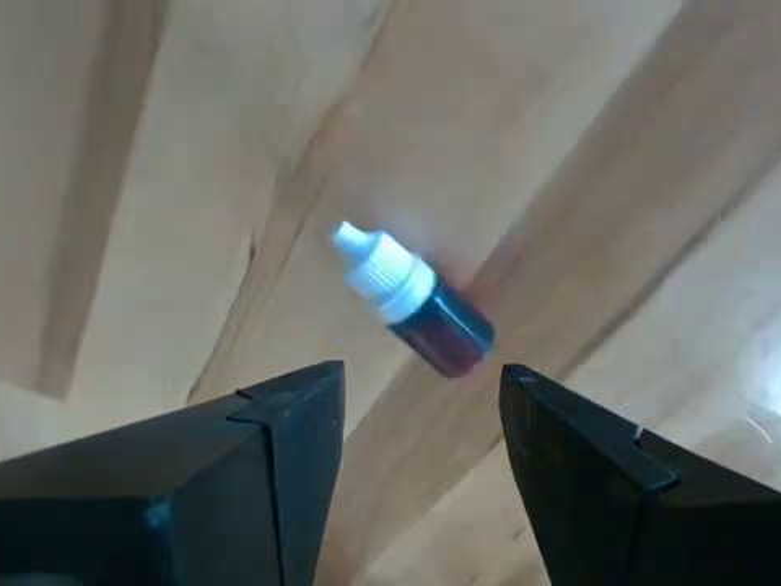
I need the length of the red-labelled bottle. A rough figure will do. -> around 0.05m
the red-labelled bottle broader than 0.04m -> no
